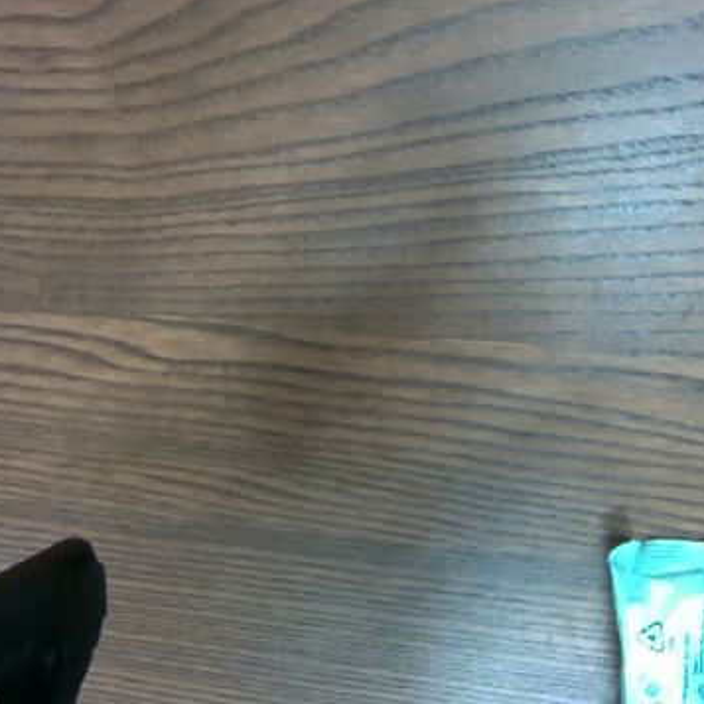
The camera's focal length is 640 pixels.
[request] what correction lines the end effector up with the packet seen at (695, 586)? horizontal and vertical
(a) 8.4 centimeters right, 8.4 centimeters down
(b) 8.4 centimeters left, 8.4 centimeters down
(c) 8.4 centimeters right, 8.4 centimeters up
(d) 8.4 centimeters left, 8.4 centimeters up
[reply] (a)
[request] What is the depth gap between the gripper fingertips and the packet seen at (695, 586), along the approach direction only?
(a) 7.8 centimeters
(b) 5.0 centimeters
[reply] (a)
